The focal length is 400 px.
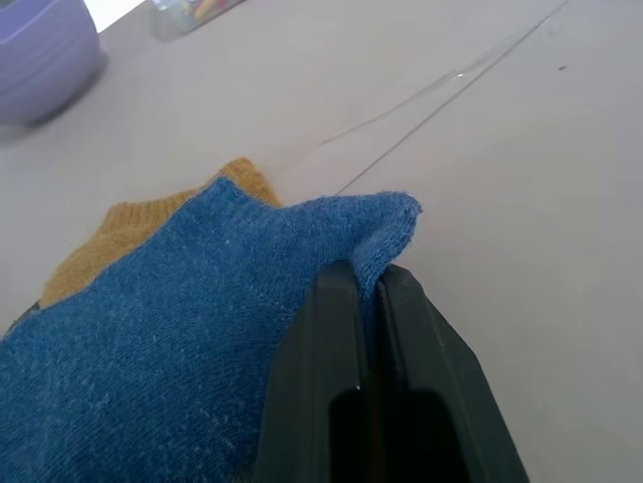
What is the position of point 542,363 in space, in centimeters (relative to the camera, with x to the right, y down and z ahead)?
(4.4, 2.4, 7.8)

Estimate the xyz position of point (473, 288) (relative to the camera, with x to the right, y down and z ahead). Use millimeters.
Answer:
(33, 10, 85)

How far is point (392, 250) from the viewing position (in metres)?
0.084

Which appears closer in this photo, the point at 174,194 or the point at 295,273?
the point at 295,273

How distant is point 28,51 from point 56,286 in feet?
0.586

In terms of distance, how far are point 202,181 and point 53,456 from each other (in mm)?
96

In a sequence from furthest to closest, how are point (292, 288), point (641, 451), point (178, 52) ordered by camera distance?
1. point (178, 52)
2. point (292, 288)
3. point (641, 451)

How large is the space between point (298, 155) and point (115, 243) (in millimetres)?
75

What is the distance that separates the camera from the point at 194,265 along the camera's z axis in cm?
12.0

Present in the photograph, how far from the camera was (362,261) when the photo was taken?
0.085 metres

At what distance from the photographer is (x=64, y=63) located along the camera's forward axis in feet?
0.809

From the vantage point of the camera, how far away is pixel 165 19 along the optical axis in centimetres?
29.8

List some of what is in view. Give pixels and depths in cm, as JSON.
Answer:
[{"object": "blue sock", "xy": [182, 333], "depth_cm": 10.4}]

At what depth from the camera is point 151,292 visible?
0.385ft

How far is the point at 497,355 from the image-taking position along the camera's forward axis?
79mm

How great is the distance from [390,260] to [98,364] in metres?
0.080

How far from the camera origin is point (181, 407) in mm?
89

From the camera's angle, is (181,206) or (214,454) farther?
(181,206)
